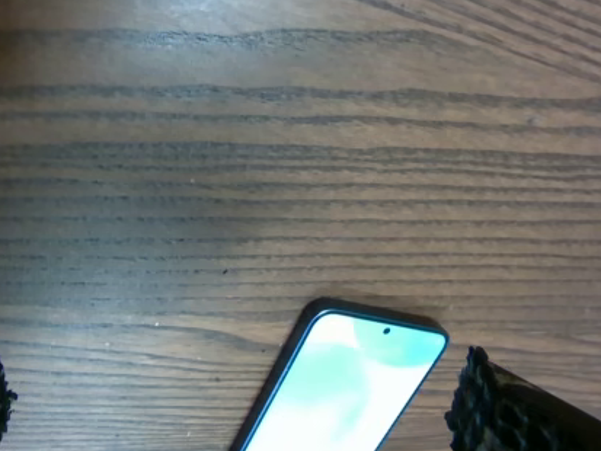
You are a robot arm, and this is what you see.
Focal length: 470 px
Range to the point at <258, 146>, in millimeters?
156 millimeters

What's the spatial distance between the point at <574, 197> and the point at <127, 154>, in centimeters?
19.4 centimeters

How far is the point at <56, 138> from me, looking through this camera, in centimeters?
13.0 centimeters

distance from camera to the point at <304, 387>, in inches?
8.2 inches

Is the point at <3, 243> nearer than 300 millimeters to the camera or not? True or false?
True

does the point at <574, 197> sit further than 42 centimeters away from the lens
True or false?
False

